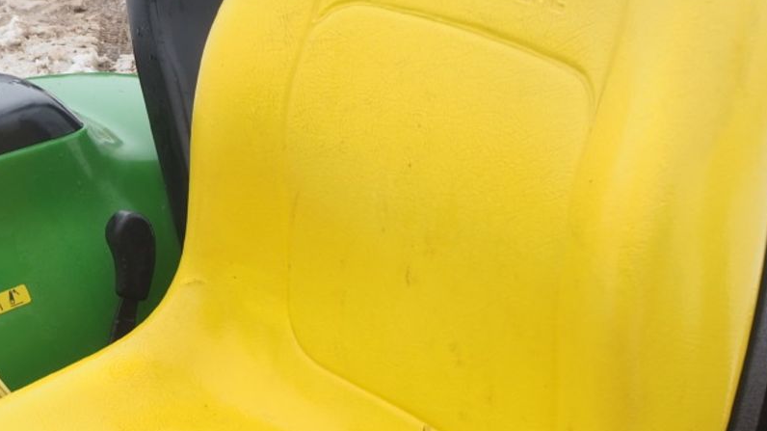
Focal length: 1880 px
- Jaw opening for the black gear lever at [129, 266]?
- 0.03 m
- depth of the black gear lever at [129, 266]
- 1.36 m
